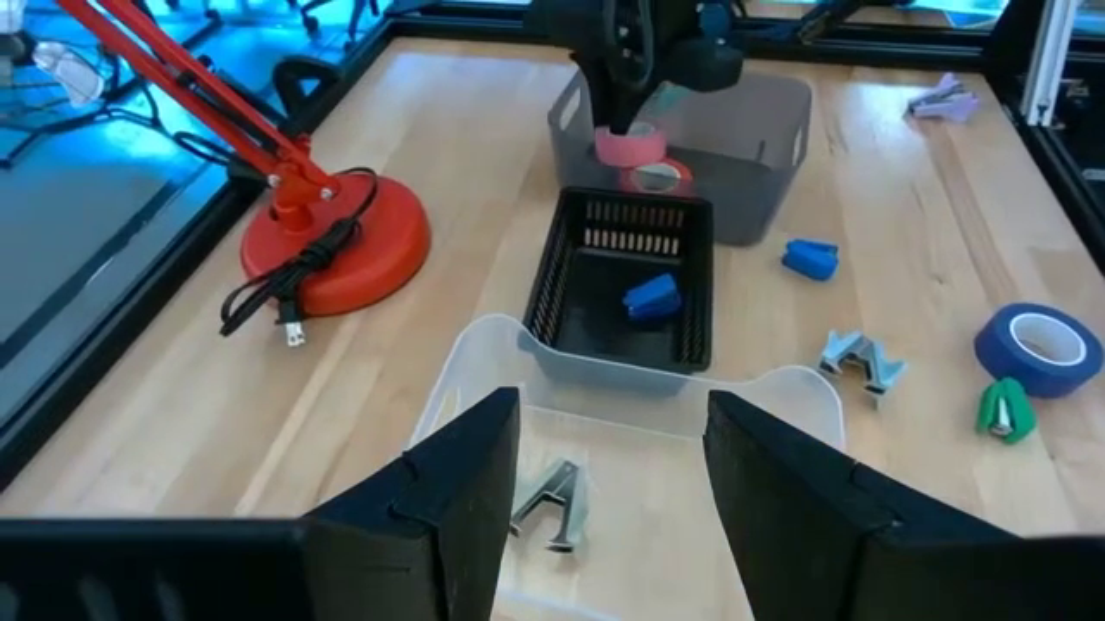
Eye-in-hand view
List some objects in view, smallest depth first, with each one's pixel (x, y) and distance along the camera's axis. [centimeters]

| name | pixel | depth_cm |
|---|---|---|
| clear plastic bin | [655, 545] | 30.7 |
| gray metal clip | [563, 485] | 32.4 |
| green clip | [1005, 409] | 33.9 |
| blue tape roll | [1045, 349] | 36.0 |
| light blue clip | [855, 347] | 36.9 |
| blue plastic clip | [656, 297] | 39.5 |
| red desk lamp | [322, 244] | 40.5 |
| blue plastic clip | [815, 259] | 42.4 |
| black plastic basket | [599, 245] | 45.2 |
| red tape roll | [667, 176] | 45.8 |
| gray plastic bin | [743, 145] | 53.8 |
| purple clip | [948, 99] | 57.2 |

